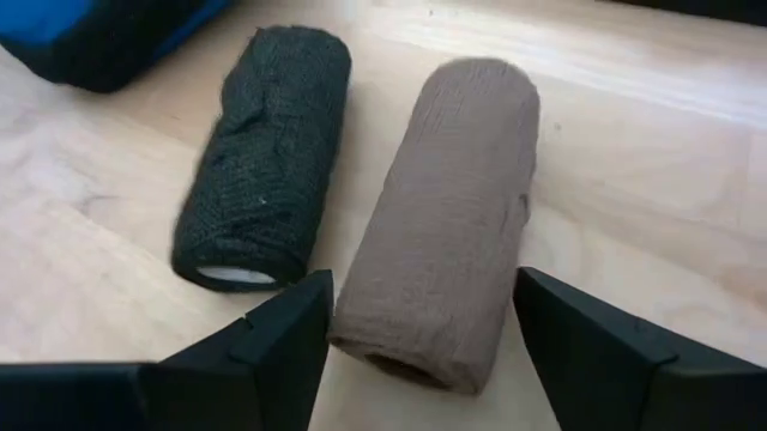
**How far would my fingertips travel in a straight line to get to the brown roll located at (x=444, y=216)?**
1.1 in

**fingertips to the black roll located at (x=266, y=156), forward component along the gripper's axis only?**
0.8 in

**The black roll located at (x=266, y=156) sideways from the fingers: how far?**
Left 1.8 in

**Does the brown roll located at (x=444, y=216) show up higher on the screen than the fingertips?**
Yes

